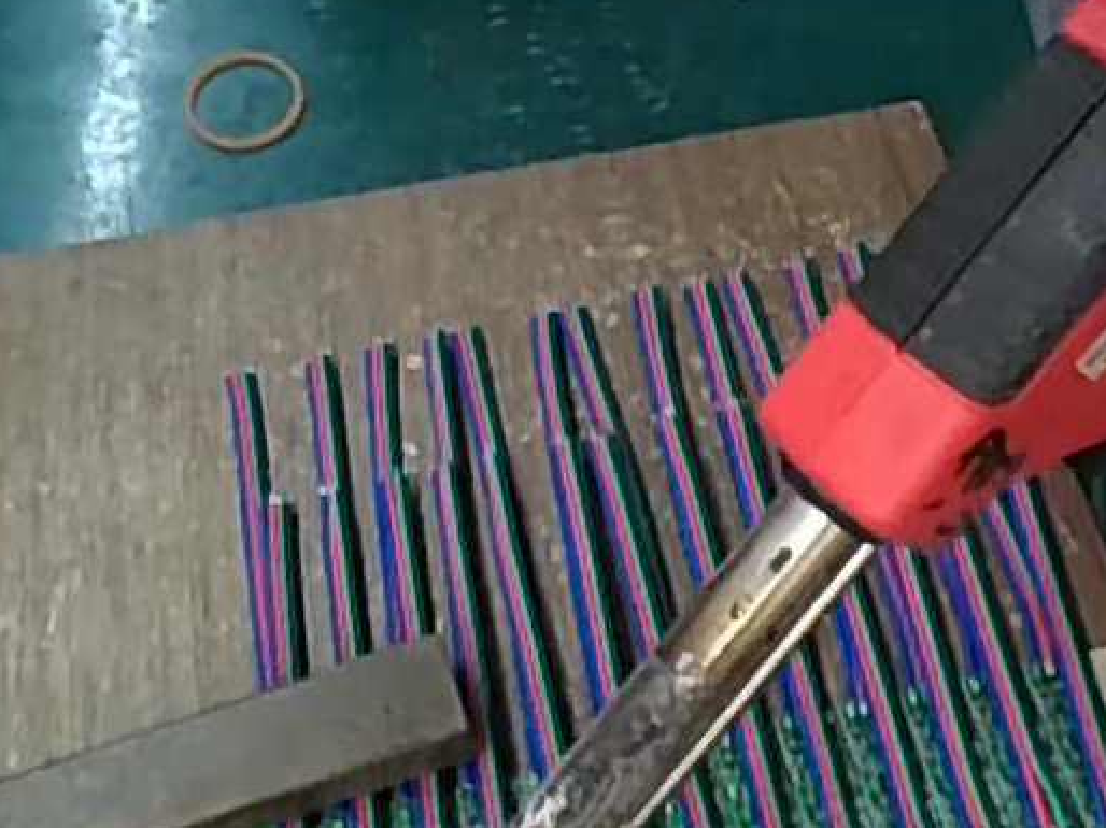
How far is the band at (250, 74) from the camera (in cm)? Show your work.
Edges: (183, 102), (307, 102)
Actual size ≈ 3.4 cm
Size in pixels = 307 - 183 = 124 px
Focal length ≈ 1440 px
Distance = focal length · actual size / size in pixels = 1440 · 3.4 / 124 = 39.5 cm
